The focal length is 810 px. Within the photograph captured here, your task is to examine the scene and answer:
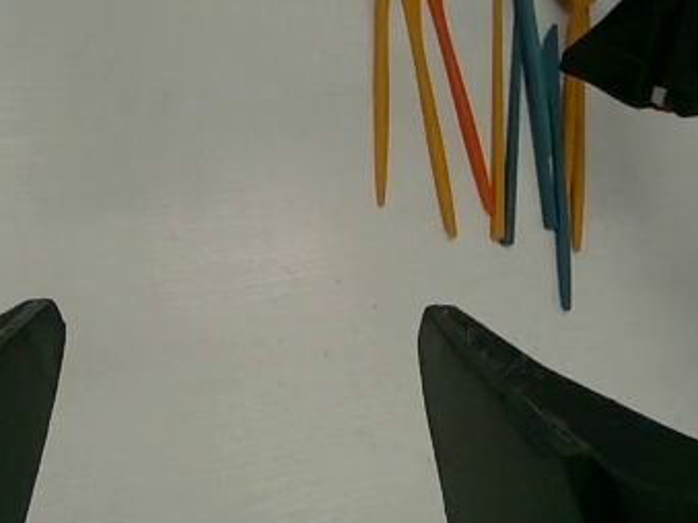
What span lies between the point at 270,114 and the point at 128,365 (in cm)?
15.2

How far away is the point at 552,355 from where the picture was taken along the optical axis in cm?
50.0

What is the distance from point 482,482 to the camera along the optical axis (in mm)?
111

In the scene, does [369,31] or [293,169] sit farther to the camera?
[369,31]

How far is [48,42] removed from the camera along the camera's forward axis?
37.7 cm

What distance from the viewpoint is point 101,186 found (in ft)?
1.254

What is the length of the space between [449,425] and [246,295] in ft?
0.949

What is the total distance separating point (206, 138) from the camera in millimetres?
411

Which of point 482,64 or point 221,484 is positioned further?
point 482,64

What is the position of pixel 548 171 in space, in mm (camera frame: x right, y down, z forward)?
(123, -56, 512)

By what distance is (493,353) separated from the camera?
0.385 ft

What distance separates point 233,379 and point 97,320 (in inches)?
2.93

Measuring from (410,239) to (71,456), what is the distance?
215 millimetres

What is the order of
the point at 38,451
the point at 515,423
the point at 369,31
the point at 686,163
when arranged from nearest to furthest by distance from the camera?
the point at 515,423
the point at 38,451
the point at 369,31
the point at 686,163

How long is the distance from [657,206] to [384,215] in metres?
0.212

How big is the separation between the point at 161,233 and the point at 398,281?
13.7 cm

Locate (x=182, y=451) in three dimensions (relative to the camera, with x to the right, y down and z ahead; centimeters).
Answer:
(-8.1, 9.2, 38.7)

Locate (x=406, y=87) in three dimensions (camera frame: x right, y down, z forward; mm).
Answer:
(33, -102, 473)

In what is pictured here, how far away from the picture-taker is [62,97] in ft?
1.238

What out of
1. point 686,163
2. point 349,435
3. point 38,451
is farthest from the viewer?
point 686,163

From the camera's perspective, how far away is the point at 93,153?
0.382m

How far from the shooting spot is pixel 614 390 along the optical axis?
519 mm

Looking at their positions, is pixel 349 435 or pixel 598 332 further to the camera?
pixel 598 332
